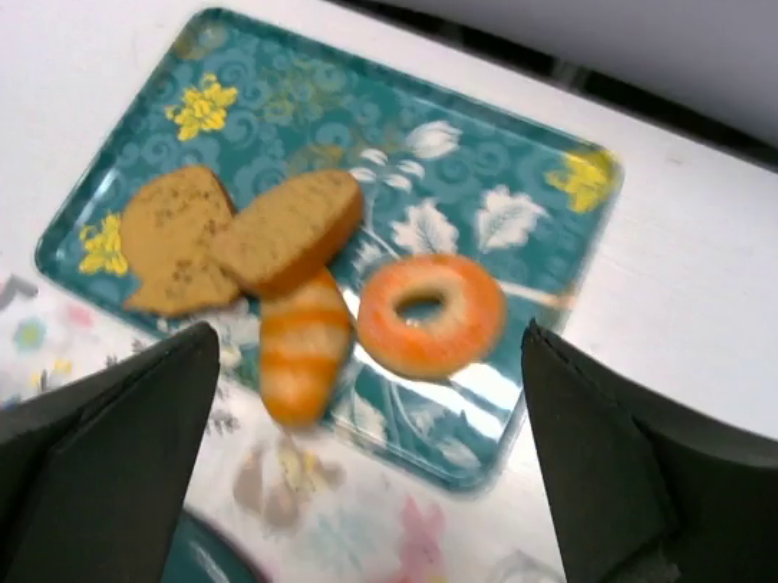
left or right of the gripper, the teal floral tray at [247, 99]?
left
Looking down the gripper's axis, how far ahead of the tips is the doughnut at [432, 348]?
approximately 8.0 cm
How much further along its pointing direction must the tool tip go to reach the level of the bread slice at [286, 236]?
approximately 12.9 cm
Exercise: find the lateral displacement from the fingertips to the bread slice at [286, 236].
5.4 cm to the left
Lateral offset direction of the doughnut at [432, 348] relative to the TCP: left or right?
right
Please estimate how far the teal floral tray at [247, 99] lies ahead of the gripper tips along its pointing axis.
approximately 25.3 cm
